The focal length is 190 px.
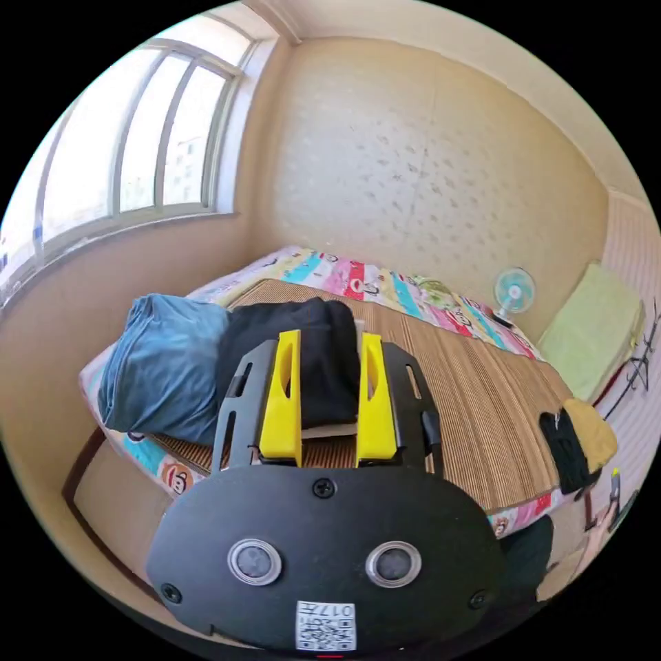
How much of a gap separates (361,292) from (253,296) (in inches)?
22.79

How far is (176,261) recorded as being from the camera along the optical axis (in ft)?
3.023

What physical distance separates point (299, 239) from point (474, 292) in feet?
5.367

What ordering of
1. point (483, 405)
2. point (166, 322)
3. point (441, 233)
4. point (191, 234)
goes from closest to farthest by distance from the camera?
point (166, 322) < point (483, 405) < point (191, 234) < point (441, 233)

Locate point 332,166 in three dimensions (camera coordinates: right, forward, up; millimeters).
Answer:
(-10, 1176, 1315)

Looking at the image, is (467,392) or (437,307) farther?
(437,307)

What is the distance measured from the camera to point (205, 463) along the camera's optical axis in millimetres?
265

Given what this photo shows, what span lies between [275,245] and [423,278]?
130.8 cm

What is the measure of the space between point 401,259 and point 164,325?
1630 mm

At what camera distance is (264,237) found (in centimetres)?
156.2

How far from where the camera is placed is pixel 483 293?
1.451 metres

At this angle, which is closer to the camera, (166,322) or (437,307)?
(166,322)

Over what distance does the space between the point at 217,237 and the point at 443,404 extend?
1.641m

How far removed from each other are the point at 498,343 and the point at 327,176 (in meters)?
1.702

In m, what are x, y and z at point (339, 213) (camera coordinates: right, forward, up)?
(0.039, 1.388, 0.990)

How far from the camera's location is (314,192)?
130.9cm

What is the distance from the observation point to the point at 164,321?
1.117ft

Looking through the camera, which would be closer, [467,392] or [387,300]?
[467,392]

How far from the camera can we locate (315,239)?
5.039ft

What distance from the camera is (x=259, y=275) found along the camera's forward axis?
974 millimetres

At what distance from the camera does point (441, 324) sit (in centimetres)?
97.0

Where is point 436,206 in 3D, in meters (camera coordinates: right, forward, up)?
(0.811, 1.208, 1.025)

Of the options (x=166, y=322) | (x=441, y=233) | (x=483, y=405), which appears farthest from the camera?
(x=441, y=233)
